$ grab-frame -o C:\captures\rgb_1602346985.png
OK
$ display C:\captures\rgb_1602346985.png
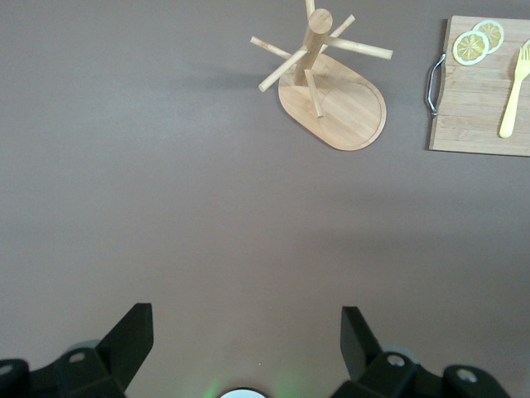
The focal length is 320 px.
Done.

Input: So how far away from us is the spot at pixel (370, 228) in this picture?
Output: Roughly 65.5 cm.
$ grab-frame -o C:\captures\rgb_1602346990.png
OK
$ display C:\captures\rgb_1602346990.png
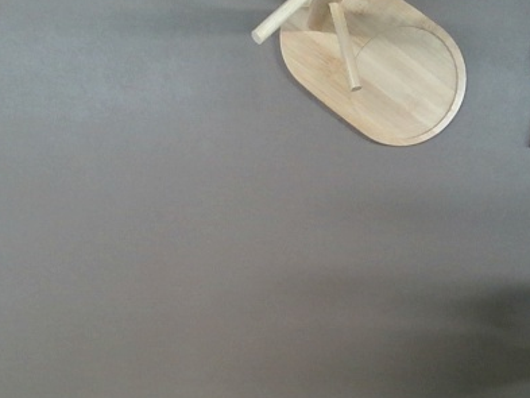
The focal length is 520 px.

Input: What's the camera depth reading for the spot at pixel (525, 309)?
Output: Somewhere near 63.6 cm.
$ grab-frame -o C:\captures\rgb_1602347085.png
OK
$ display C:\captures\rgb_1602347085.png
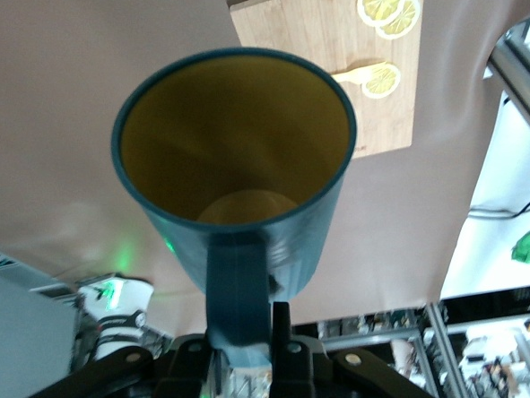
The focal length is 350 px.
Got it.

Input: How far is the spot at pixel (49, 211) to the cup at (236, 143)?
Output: The distance is about 75.0 cm.
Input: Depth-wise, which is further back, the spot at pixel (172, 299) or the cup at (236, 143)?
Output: The spot at pixel (172, 299) is more distant.
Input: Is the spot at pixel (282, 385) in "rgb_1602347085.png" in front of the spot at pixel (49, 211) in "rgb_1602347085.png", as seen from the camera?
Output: Yes
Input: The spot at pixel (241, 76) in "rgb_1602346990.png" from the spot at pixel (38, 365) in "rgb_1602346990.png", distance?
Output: About 43.8 cm.
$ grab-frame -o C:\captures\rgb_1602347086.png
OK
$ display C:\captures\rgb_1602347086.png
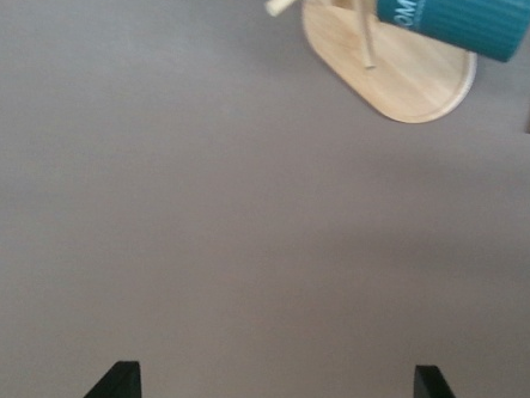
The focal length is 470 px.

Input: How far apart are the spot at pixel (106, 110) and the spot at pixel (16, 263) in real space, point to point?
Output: It comes to 23.6 cm.
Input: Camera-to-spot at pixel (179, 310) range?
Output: The depth is 62.7 cm.
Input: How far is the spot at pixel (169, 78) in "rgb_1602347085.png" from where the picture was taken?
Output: 13.5 cm from the camera.
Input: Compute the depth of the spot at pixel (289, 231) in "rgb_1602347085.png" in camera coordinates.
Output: I'd estimate 10.8 cm.
